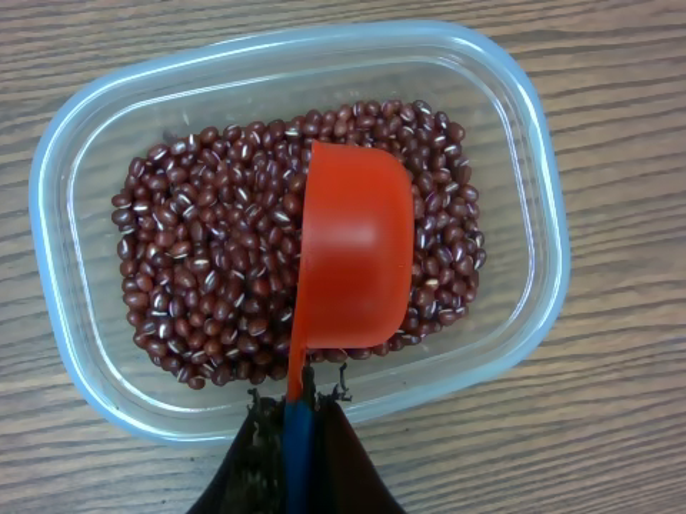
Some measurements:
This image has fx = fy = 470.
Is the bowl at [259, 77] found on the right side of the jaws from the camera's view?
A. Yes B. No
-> B
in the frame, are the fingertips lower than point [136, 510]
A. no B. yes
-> A
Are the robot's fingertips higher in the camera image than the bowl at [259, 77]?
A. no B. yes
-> A
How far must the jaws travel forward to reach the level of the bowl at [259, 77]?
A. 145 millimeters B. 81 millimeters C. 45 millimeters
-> B
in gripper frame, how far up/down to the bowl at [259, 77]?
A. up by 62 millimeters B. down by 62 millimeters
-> A
